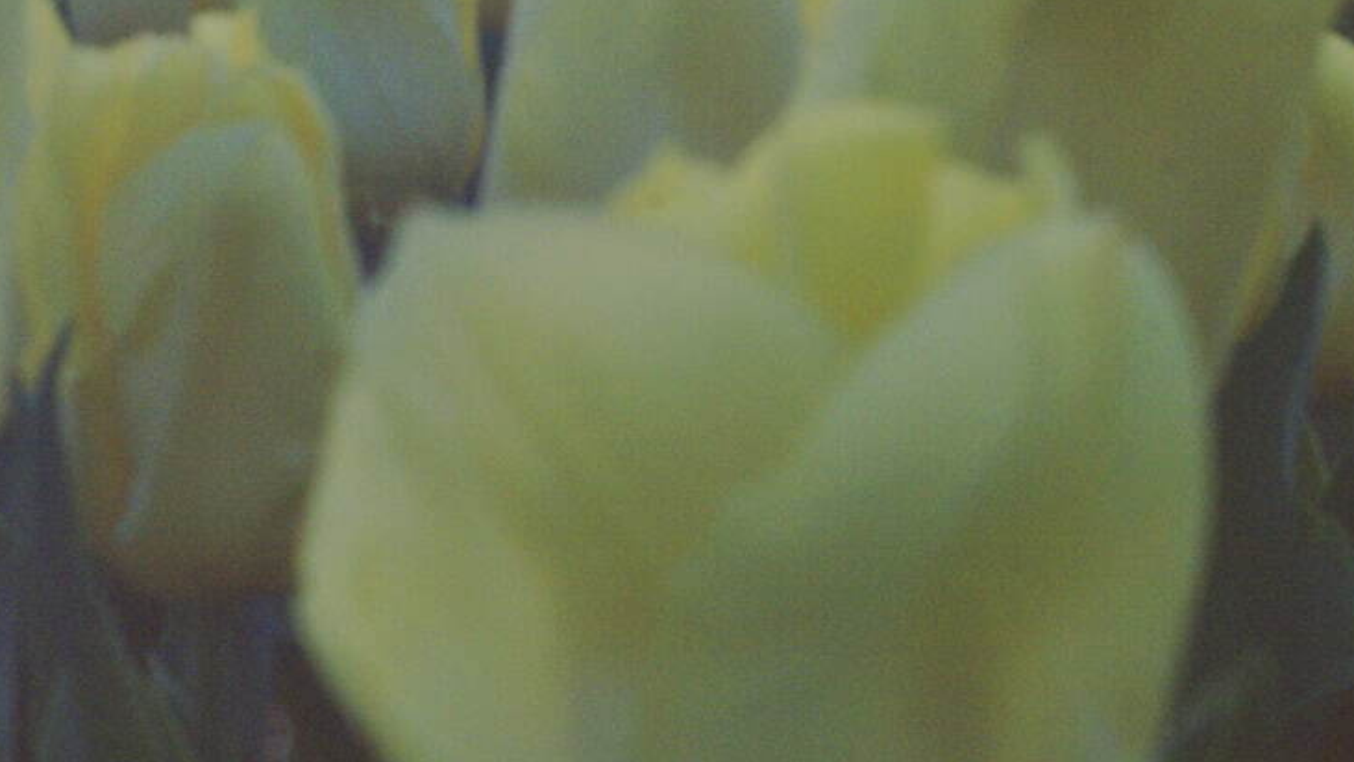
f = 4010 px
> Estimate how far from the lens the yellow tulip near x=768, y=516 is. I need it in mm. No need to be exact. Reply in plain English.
Roughly 253 mm from the viewpoint.
